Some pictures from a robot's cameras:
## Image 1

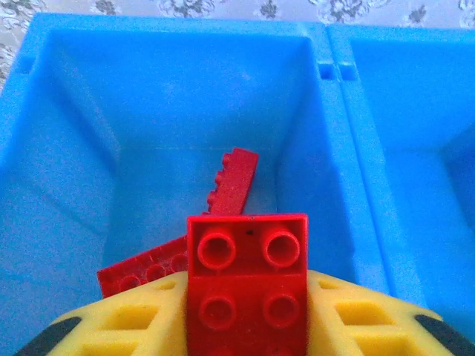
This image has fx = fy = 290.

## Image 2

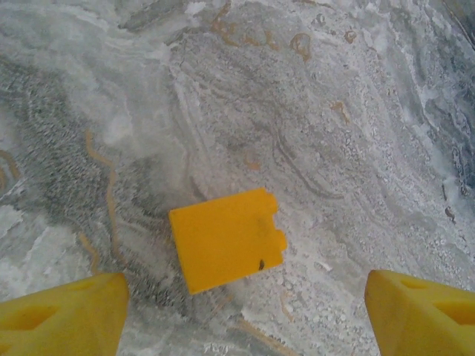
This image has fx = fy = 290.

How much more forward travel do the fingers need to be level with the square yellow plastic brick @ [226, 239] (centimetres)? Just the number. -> 2.1
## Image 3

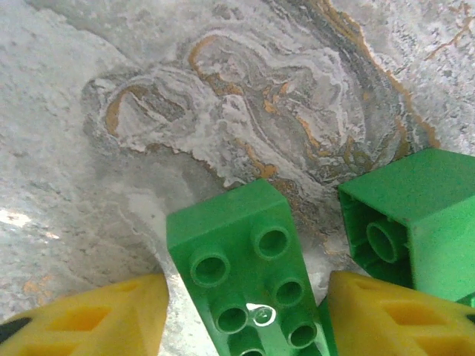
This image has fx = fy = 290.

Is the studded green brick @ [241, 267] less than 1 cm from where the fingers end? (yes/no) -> No.
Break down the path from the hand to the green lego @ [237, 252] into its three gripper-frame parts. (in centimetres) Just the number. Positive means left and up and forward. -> [0.2, 2.3, -1.1]
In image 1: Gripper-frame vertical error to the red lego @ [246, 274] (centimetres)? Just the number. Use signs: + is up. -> 1.7
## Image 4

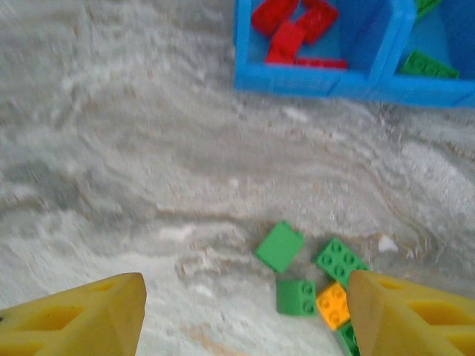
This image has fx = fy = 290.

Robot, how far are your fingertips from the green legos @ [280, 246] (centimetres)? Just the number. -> 18.8
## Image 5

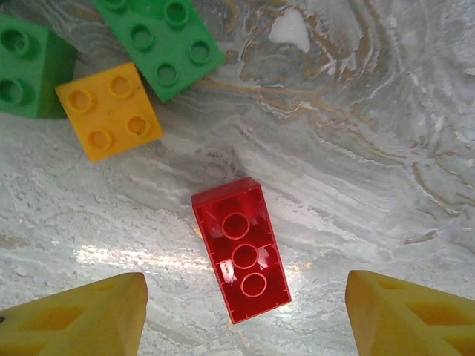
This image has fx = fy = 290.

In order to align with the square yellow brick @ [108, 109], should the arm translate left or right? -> left
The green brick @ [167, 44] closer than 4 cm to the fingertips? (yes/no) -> No.
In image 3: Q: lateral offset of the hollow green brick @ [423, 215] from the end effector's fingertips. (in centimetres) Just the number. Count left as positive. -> -4.3
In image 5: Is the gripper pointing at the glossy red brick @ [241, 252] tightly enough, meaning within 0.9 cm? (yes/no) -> No.
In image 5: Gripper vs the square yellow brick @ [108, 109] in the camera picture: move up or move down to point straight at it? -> up
